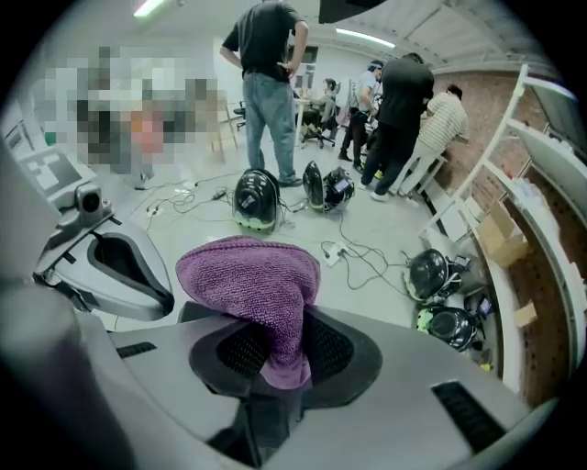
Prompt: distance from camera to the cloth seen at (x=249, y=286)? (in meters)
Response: 0.077 m.

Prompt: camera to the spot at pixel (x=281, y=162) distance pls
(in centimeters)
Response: Close to 122.0 cm.

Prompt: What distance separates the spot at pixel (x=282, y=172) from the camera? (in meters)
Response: 1.297 m or so.

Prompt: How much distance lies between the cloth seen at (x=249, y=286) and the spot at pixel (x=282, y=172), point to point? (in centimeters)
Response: About 139.1 cm apart.

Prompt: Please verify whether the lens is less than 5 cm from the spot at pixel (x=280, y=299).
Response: no

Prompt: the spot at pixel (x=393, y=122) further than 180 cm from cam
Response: no

